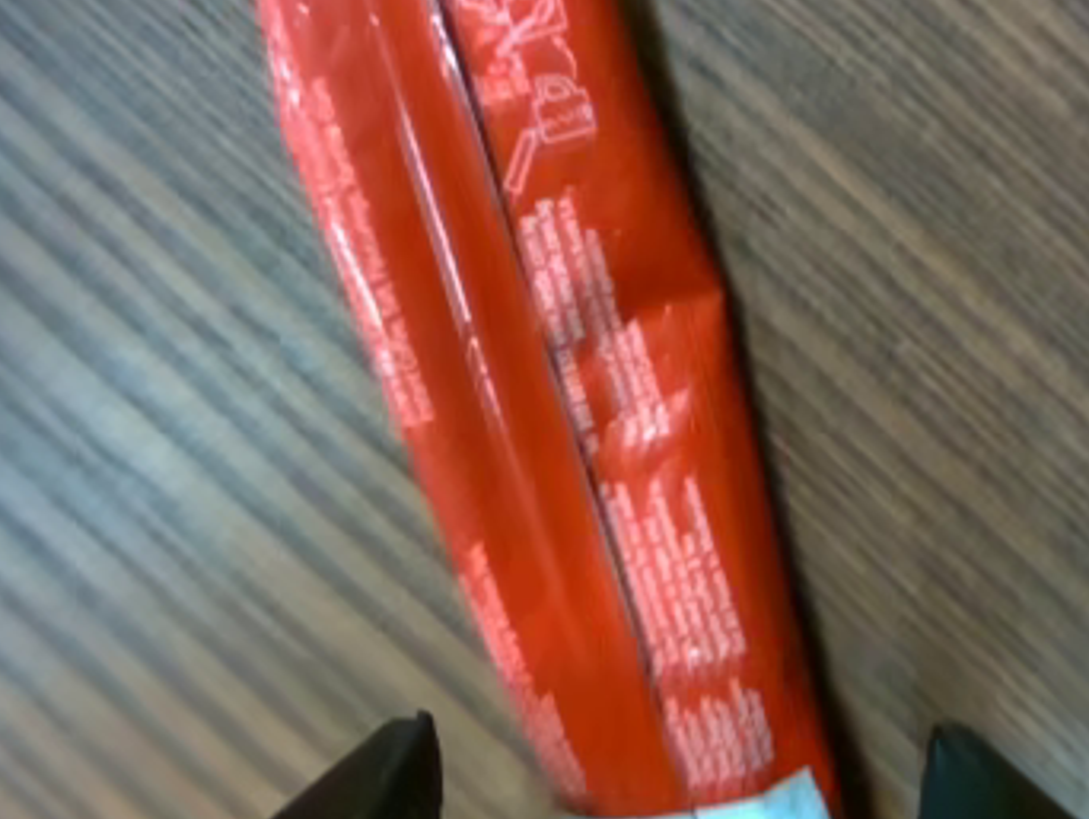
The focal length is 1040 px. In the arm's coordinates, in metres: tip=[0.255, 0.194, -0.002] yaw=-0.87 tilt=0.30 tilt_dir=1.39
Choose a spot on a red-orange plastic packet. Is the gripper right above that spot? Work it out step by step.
Red-orange plastic packet: pixel (466, 109)
Going straight down, the gripper lands at: (675, 772)
Error right in the picture ≈ -0.018 m
Error up in the picture ≈ 0.058 m
Picture right, in the arm's axes = (cos(yaw), sin(yaw)) = (cos(-0.87), sin(-0.87)) = (0.645, -0.764)
Picture up, in the arm's axes = (-sin(yaw), cos(yaw)) = (0.764, 0.645)
Move = error right × picture right + error up × picture up = -0.018 × (0.645, -0.764) + 0.058 × (0.764, 0.645) = (0.033, 0.051) m
Goal = tip + move = (0.255, 0.194) + (0.033, 0.051) = (0.288, 0.245) m
Distance to move = √(0.033² + 0.051²) = 0.061 m
Lined up (within 0.02 m)? 0.061 ≥ 0.02, so no
